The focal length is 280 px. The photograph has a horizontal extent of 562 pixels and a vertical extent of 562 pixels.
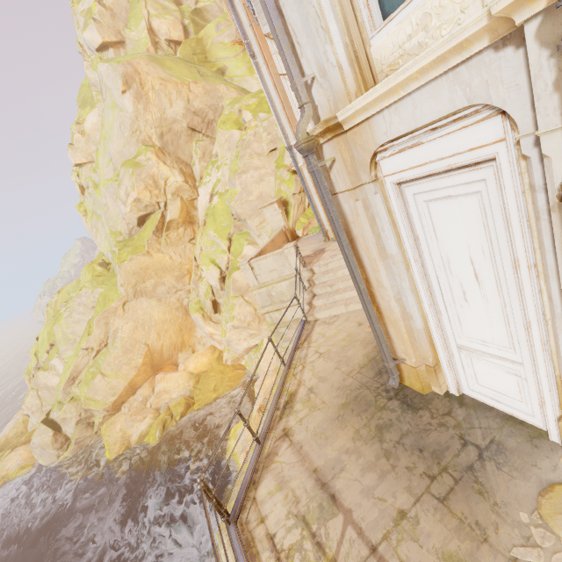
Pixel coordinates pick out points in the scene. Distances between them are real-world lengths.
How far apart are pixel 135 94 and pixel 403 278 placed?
22.9 metres

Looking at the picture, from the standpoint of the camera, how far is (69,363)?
23.4m

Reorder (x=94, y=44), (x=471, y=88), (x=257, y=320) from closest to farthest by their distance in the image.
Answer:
(x=471, y=88)
(x=257, y=320)
(x=94, y=44)

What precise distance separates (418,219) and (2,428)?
58.0m

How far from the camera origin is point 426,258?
390cm

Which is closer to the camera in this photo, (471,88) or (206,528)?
(471,88)

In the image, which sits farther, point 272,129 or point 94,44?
point 94,44

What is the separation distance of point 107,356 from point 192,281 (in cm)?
938

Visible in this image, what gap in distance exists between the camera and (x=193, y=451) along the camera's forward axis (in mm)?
19078

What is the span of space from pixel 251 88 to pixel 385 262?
2435 cm

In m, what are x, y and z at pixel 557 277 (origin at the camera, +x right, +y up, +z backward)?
(2.52, 0.03, -2.57)

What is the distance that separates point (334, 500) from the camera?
4086 mm

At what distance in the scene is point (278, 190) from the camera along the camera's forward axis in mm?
17281

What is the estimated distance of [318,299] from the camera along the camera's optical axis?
952cm

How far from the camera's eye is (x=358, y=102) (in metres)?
3.16

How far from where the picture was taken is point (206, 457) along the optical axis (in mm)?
18141

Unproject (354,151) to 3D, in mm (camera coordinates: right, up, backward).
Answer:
(981, 1733, -3760)

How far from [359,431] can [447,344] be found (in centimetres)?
210

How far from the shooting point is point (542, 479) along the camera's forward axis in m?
3.31

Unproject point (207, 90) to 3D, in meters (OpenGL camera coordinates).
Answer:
(-5.50, 14.25, -21.06)

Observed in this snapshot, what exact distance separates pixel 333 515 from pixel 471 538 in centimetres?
164

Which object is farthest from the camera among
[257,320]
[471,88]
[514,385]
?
[257,320]

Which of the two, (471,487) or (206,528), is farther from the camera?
(206,528)
